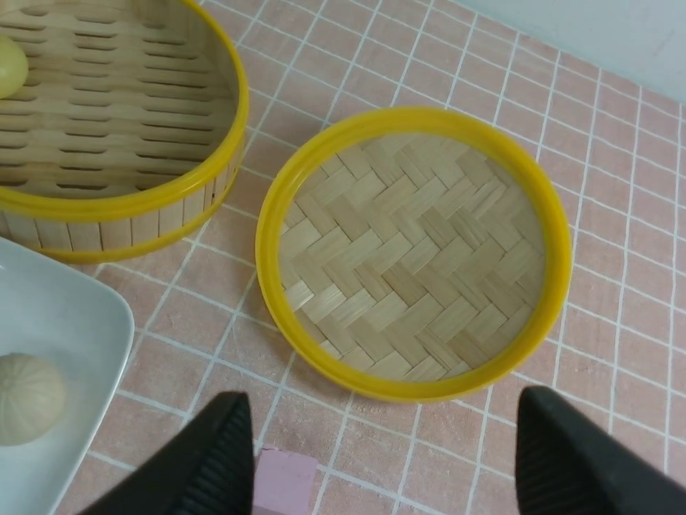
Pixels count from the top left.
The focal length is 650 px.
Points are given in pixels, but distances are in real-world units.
[request] Distance between the point at (495, 480) and the point at (257, 70) please
[reply] 39.2cm
[request] Distance between the point at (622, 372) and the point at (558, 452) please
[reply] 46.4cm
[request] Distance between the point at (389, 169) and the point at (108, 90) please
[reply] 22.1cm
[request] Am I right that the point at (495, 480) is closer to the camera than the point at (622, 372), or not?
[reply] yes
[request] Find the depth of the point at (15, 74).
[reply] 45.4cm
[request] How far from the camera would you say the point at (389, 169) is?
[reply] 50.9cm
[request] How far is the point at (558, 452) from where the picture was taken?
[reply] 9.5cm
